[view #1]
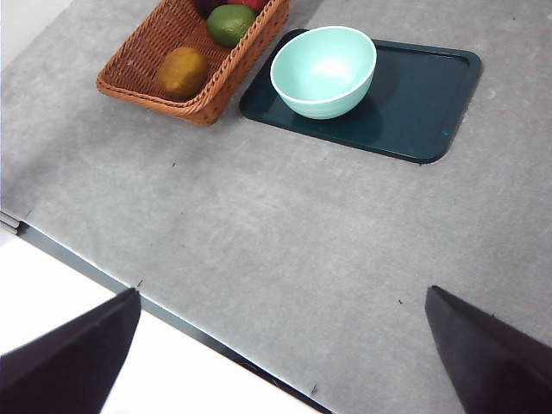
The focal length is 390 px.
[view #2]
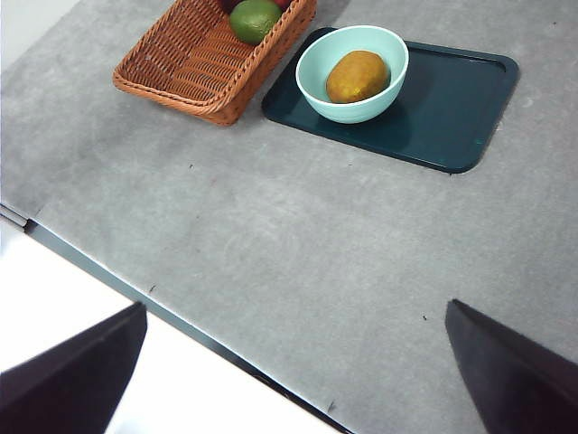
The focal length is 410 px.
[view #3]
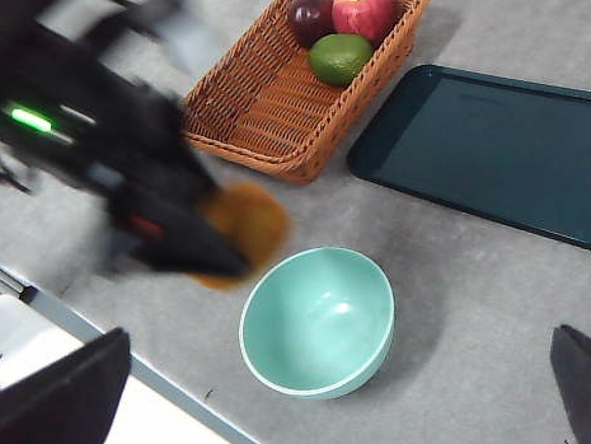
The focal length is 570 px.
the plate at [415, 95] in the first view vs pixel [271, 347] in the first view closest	Pixel [271, 347] in the first view
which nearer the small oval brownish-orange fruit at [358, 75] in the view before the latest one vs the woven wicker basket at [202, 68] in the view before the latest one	The small oval brownish-orange fruit
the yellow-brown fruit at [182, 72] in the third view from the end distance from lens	49.7 cm
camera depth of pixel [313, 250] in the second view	40.4 cm
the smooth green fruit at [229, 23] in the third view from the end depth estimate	52.1 cm
